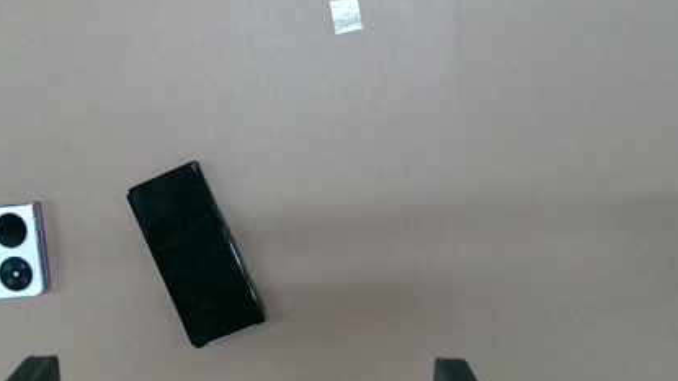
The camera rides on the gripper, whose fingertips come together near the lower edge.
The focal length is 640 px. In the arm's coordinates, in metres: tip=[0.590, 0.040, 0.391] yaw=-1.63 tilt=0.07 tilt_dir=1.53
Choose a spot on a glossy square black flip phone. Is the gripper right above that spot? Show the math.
Glossy square black flip phone: at (187, 233)
Going straight down, the gripper lands at: (308, 162)
Gap right in the image ≈ -0.109 m
Gap up in the image ≈ -0.060 m
Image right, in the arm's axes = (cos(yaw), sin(yaw)) = (cos(-1.63), sin(-1.63)) = (-0.059, -0.998)
Image up, in the arm's axes = (-sin(yaw), cos(yaw)) = (0.998, -0.059)
Move = gap right · image right + gap up · image up = -0.109 · (-0.059, -0.998) + (-0.060) · (0.998, -0.059) = (-0.053, 0.112) m
New position = tip + move = (0.590, 0.040) + (-0.053, 0.112) = (0.537, 0.152) m
Length of the move = √((-0.053)² + 0.112²) = 0.124 m
Lined up (within 0.02 m)? 0.124 ≥ 0.02, so no
